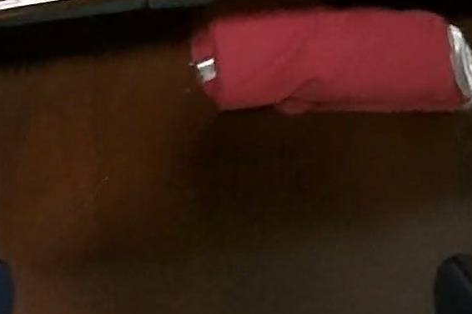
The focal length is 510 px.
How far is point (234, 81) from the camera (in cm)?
25.2
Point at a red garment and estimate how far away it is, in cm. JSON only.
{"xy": [312, 58], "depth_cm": 25.4}
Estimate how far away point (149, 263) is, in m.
0.22
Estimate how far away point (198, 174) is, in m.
0.25
